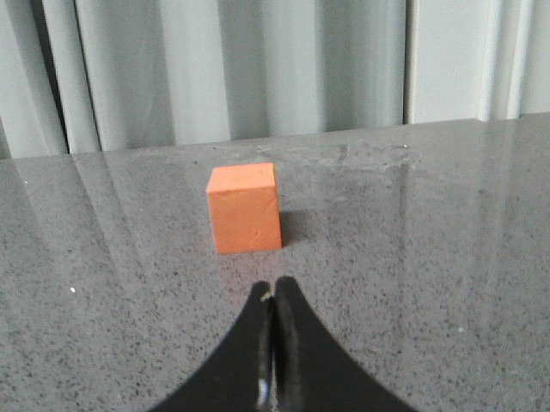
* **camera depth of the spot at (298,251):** 37.3 centimetres
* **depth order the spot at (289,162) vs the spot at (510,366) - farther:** The spot at (289,162)
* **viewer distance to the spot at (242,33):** 68.2 centimetres
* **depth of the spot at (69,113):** 72.5 centimetres
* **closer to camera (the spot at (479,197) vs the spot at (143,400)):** The spot at (143,400)
